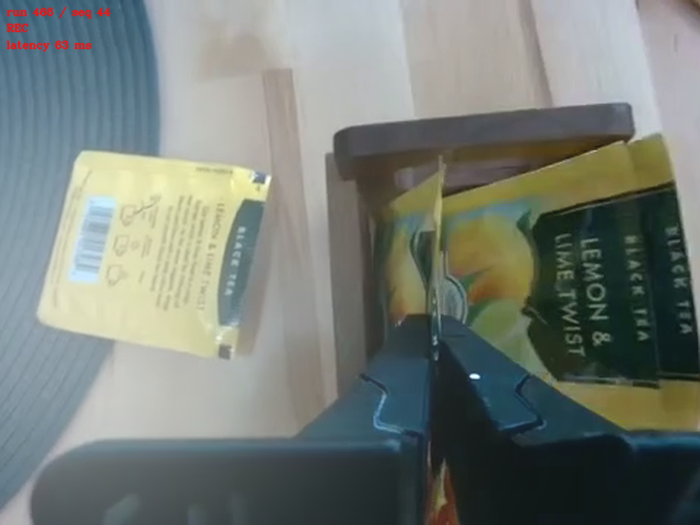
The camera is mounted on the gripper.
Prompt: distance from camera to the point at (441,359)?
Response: The depth is 8.8 cm.

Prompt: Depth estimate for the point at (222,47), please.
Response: About 18.6 cm from the camera.

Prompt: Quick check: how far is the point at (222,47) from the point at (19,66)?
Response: ~8.0 cm

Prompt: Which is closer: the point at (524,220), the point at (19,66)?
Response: the point at (524,220)

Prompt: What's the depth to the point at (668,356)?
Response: Close to 9.7 cm.

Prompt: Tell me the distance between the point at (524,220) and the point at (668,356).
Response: About 4.4 cm apart.

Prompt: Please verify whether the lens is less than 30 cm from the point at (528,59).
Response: yes

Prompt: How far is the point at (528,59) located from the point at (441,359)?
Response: 13.4 cm or so.

